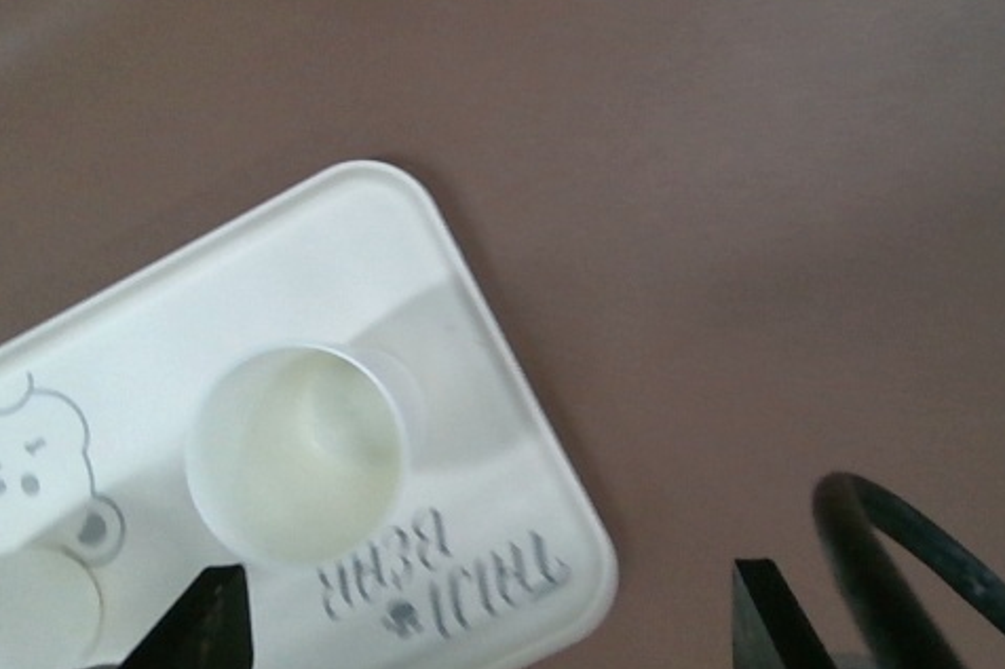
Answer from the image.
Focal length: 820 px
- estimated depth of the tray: 0.352 meters
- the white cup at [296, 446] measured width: 0.090 meters
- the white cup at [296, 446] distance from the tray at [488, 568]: 0.099 meters
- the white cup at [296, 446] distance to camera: 0.356 meters
